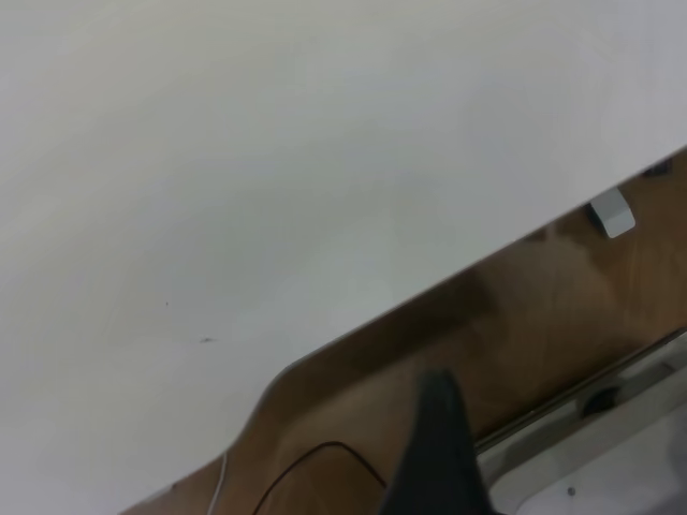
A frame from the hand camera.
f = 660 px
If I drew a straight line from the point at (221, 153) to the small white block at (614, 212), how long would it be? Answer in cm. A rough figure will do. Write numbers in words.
one hundred two centimetres

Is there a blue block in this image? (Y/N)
N

